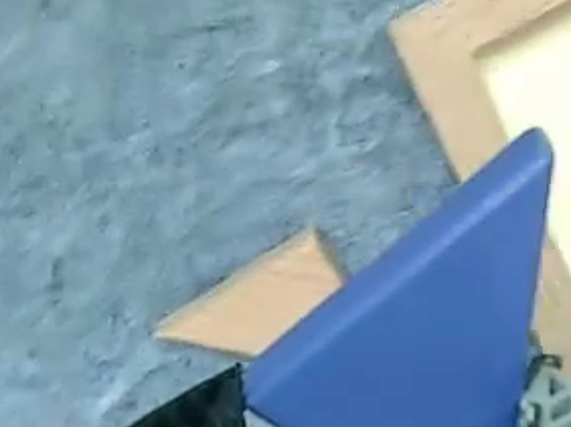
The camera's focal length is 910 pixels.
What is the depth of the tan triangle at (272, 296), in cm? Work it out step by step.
Real size ≈ 2.9 cm
Edge pixels: (197, 345), (332, 258)
Apparent size = √((332 - 197)² + (345 - 258)²) = 161 px
Depth = focal length · real size / apparent size = 910 · 2.9 / 161 = 16.4 cm
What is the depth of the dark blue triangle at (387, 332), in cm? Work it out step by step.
Real size ≈ 2.7 cm
Edge pixels: (302, 321), (525, 352)
Apparent size = √((525 - 302)² + (352 - 321)²) = 225 px
Depth = focal length · real size / apparent size = 910 · 2.7 / 225 = 10.9 cm
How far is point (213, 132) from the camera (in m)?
0.161
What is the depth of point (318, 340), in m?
0.110
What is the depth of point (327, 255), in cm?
16.0
